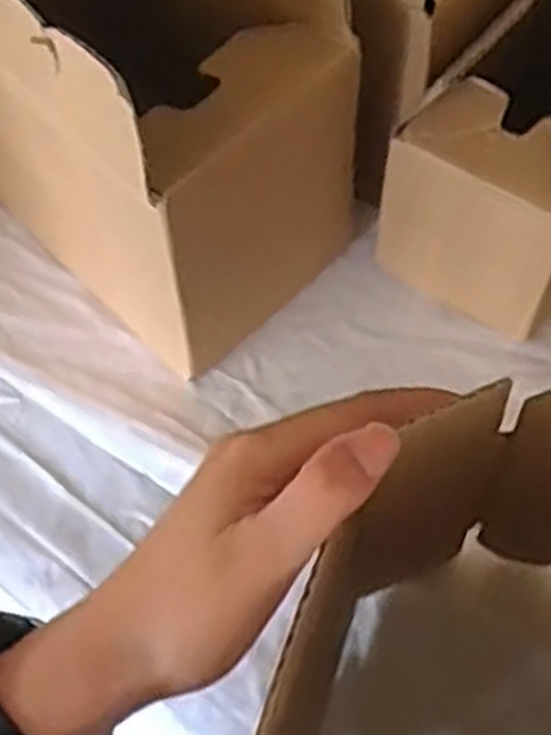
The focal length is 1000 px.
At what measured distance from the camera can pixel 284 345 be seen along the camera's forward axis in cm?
56.7

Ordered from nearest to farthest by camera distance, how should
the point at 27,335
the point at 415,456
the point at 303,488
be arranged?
the point at 303,488
the point at 415,456
the point at 27,335

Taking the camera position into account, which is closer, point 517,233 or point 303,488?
point 303,488

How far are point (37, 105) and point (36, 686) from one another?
262 millimetres

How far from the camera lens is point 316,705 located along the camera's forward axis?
0.470m

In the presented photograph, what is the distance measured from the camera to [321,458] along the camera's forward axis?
29.0 centimetres

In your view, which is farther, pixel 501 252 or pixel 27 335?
pixel 27 335

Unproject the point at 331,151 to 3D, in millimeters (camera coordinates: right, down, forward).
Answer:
(28, -109, 502)

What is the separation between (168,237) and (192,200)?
0.76 inches

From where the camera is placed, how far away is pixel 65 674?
11.83 inches

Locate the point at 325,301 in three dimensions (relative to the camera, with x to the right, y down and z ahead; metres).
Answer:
(0.028, -0.038, 0.579)

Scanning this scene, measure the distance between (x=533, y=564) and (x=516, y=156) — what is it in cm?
19.3

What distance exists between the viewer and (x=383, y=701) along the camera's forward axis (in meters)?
0.473

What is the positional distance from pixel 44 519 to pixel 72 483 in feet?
0.088

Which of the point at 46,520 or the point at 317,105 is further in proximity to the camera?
the point at 46,520

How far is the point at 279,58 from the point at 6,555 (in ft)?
0.931

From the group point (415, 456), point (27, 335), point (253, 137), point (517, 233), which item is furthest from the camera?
point (27, 335)

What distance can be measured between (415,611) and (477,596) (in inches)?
1.18

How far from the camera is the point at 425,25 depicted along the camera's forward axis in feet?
1.580

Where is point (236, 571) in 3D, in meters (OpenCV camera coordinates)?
(-0.011, 0.058, 0.292)

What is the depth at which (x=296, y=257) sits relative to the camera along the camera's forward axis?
55.1 cm

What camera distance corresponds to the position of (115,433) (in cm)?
53.2

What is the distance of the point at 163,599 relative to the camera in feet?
0.987
